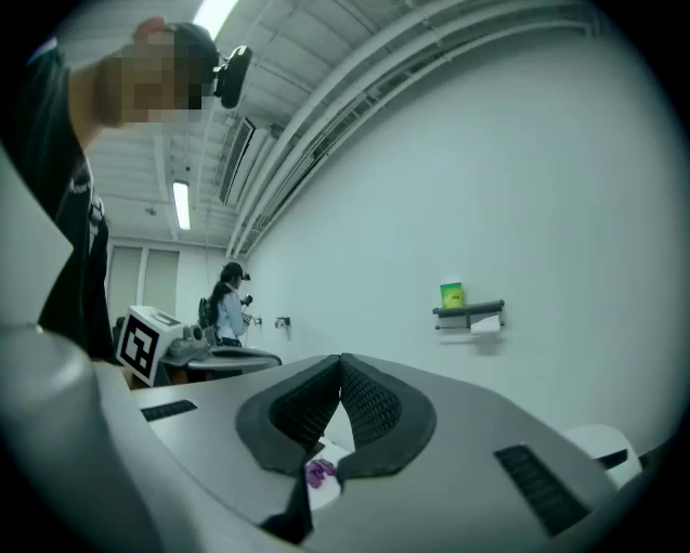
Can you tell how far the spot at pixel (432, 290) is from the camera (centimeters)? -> about 77.9cm
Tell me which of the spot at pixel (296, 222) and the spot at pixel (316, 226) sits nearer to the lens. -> the spot at pixel (316, 226)
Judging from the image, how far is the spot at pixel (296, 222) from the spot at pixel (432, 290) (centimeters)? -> about 170.1cm
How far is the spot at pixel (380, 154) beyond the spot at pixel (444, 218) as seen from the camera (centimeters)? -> about 30.0cm
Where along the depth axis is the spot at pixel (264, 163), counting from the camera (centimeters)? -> about 138.6cm
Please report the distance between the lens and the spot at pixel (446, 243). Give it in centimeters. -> about 73.4cm
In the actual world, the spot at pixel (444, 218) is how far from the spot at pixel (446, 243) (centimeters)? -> about 13.3cm
